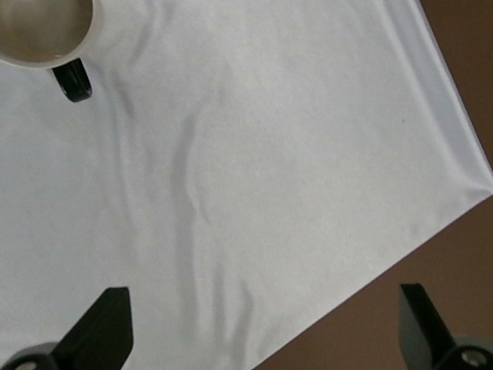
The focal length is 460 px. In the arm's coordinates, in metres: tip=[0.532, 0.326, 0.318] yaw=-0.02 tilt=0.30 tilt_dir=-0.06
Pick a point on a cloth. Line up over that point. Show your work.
Cloth: at (271, 141)
Where the gripper would land: (191, 147)
Gap right in the picture ≈ 0.085 m
Gap up in the picture ≈ 0.001 m
Picture right, in the arm's axes = (cos(yaw), sin(yaw)) = (cos(-0.02), sin(-0.02)) = (1.000, -0.020)
Picture up, in the arm's axes = (-sin(yaw), cos(yaw)) = (0.020, 1.000)
Move = gap right × picture right + gap up × picture up = 0.085 × (1.000, -0.020) + 0.001 × (0.020, 1.000) = (0.085, -0.001) m
New position = tip + move = (0.532, 0.326) + (0.085, -0.001) = (0.617, 0.325) m
Distance to move = √(0.085² + (-0.001)²) = 0.085 m
Lined up already (within 0.02 m)? 0.085 ≥ 0.02, so no
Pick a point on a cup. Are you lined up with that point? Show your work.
Cup: at (28, 4)
Where the gripper would land: (191, 147)
Gap right in the picture ≈ -0.139 m
Gap up in the picture ≈ 0.141 m
Picture right, in the arm's axes = (cos(yaw), sin(yaw)) = (cos(-0.02), sin(-0.02)) = (1.000, -0.020)
Picture up, in the arm's axes = (-sin(yaw), cos(yaw)) = (0.020, 1.000)
Move = gap right × picture right + gap up × picture up = -0.139 × (1.000, -0.020) + 0.141 × (0.020, 1.000) = (-0.136, 0.144) m
New position = tip + move = (0.532, 0.326) + (-0.136, 0.144) = (0.396, 0.470) m
Distance to move = √((-0.136)² + 0.144²) = 0.198 m
Lined up (within 0.02 m)? 0.198 ≥ 0.02, so no
